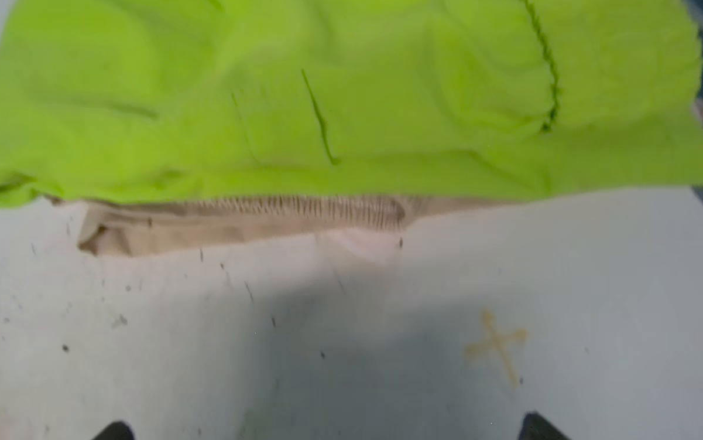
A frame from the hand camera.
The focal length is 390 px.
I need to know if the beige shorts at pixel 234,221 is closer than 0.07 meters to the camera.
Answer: no
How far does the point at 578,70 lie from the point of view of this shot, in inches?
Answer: 5.8
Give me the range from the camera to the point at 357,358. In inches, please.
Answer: 5.9
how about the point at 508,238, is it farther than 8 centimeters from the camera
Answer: yes
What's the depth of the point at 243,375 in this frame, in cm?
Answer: 14.3
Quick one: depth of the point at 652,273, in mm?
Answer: 179
